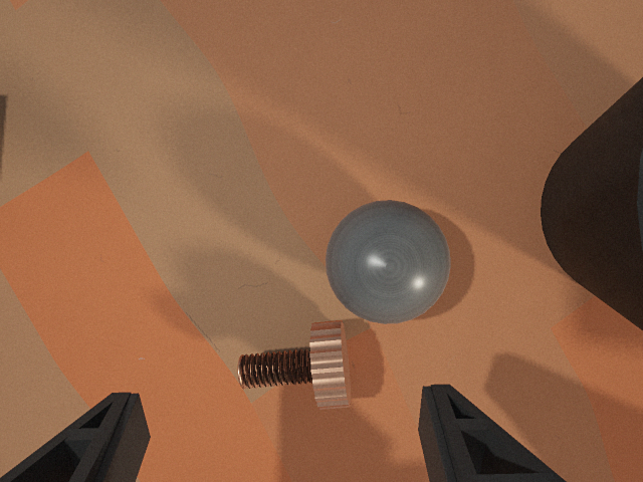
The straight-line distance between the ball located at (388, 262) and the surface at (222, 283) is 0.073 m.
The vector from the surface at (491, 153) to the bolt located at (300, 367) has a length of 0.100 m.
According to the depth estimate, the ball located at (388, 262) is 0.143 m from the camera.
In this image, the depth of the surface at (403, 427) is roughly 0.185 m.
